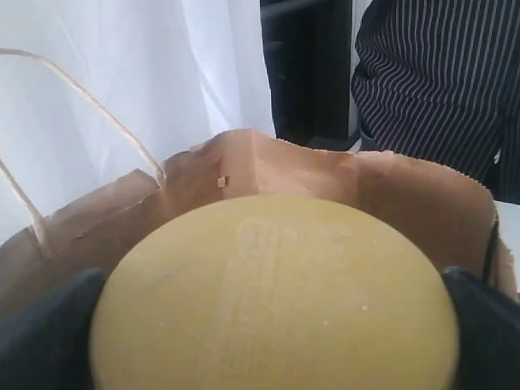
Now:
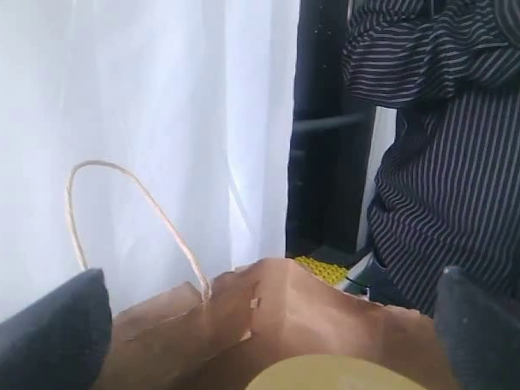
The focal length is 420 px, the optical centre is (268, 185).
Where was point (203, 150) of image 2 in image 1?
[160, 45]
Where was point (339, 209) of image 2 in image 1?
[326, 96]
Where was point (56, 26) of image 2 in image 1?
out of view
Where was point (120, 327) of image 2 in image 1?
[61, 227]
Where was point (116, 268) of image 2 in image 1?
[97, 184]
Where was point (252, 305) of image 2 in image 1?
[220, 184]
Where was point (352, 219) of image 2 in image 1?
[341, 105]
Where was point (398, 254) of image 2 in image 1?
[383, 122]
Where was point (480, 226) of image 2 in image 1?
[464, 75]
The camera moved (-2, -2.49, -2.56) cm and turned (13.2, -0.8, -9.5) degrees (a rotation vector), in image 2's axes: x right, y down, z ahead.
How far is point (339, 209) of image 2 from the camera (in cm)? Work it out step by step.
Match in image 1: (326, 96)
Lens distortion: small
Without the rotation = (326, 96) rotated by (-13.2, 0.8, 9.5) degrees = (337, 205)
Disparity in y = 205 - 209 = -4 px, too small to triangulate
Depth: about 280.3 cm
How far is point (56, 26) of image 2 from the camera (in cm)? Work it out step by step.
Match in image 1: out of view, so can't triangulate
Depth: about 45.9 cm
